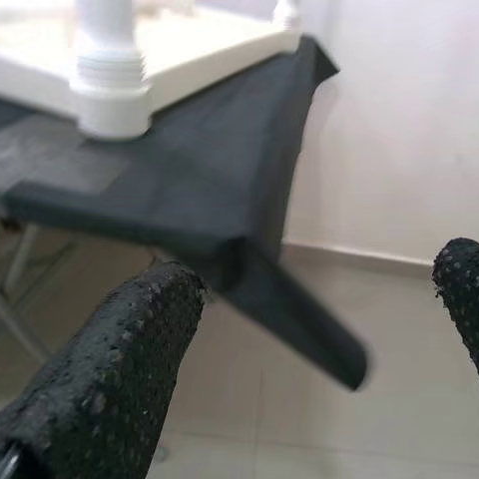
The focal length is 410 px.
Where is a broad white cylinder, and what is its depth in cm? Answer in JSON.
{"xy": [110, 90], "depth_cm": 28.4}
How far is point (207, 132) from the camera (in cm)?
35.0
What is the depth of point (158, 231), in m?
0.230
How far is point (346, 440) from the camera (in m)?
0.835
